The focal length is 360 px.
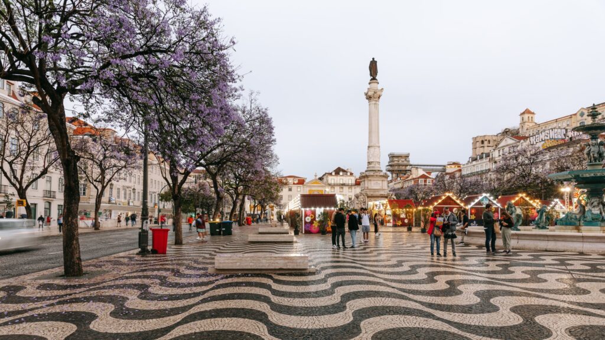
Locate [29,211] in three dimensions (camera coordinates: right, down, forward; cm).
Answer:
(-2068, 311, 2747)

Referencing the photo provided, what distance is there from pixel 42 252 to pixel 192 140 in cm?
1042

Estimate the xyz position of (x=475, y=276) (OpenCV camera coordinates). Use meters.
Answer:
(4.18, 2.57, 8.73)

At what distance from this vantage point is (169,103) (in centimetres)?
1045

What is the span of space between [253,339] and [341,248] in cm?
1199

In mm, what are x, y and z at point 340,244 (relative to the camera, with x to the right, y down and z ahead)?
(1914, 3754, 18188)

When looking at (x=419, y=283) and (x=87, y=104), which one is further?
(x=87, y=104)

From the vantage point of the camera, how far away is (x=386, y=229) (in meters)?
37.1

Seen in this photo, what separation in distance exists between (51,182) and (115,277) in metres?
45.5

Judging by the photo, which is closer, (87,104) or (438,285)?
(438,285)

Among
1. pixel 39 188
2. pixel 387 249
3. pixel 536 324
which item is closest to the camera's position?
pixel 536 324

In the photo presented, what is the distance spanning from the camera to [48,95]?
8.58m

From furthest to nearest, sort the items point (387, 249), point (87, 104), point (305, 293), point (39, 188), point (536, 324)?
point (39, 188)
point (387, 249)
point (87, 104)
point (305, 293)
point (536, 324)

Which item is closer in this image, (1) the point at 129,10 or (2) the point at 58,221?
(1) the point at 129,10

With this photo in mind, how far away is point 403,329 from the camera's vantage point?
4.78 meters

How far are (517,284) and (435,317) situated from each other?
3.68 m

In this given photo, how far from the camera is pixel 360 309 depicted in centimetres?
580

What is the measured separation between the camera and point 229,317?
5281 mm

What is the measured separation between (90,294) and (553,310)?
808 centimetres

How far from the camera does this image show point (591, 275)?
350 inches

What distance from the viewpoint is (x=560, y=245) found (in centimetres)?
1445

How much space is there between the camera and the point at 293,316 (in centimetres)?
540

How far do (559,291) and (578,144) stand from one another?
2638 inches
